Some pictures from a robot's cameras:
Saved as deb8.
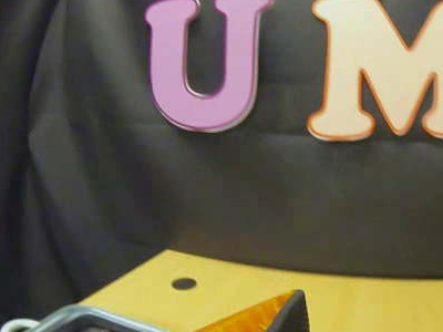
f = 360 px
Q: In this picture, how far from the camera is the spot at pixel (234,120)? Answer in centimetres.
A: ~71.3cm.
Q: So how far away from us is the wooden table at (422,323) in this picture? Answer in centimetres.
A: ~45.9cm.
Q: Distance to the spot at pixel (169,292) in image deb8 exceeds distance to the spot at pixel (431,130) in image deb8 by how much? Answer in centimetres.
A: ~13.4cm.
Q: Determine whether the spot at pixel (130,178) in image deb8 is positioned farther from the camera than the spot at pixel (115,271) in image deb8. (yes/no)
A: No.
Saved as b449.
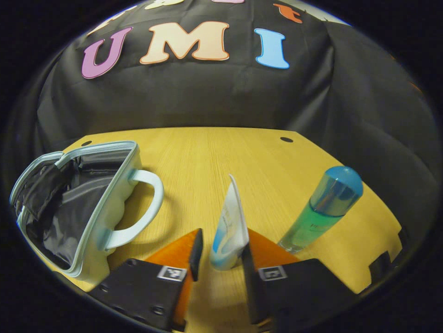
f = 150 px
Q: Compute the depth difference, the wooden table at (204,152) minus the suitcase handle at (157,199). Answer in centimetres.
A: ~24.5cm.
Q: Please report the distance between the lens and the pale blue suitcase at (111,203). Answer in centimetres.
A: ~14.8cm.
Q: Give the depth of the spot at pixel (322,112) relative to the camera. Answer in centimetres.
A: ~57.6cm.
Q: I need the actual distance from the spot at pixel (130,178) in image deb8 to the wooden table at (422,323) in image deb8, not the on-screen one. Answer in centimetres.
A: ~73.1cm.
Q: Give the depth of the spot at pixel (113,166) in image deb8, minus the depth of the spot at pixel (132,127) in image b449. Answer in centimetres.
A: 32.4cm.
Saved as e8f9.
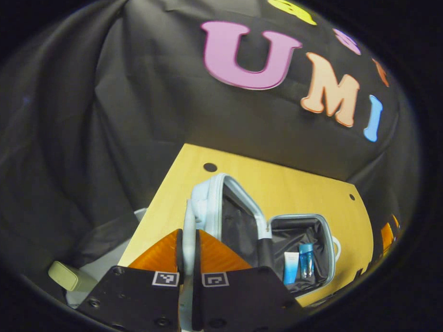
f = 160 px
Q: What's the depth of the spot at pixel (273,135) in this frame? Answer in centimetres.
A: ~62.4cm.
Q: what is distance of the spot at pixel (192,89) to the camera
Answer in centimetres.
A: ~49.1cm.
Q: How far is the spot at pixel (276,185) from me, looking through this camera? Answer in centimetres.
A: ~59.4cm.
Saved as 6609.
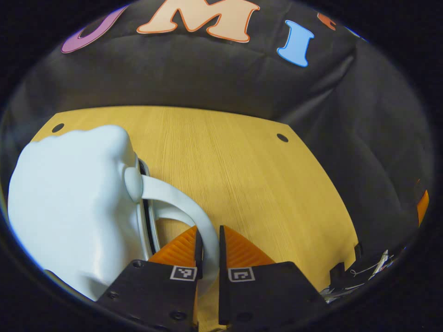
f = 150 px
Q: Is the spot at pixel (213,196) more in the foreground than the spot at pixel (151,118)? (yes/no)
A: Yes.
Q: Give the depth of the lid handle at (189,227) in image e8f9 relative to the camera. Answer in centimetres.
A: ~12.8cm.
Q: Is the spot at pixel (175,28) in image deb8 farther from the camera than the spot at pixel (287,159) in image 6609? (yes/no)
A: Yes.
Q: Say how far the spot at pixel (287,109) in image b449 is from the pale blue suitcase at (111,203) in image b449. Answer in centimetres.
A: ~75.9cm.
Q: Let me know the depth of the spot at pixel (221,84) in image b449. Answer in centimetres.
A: ~52.0cm.
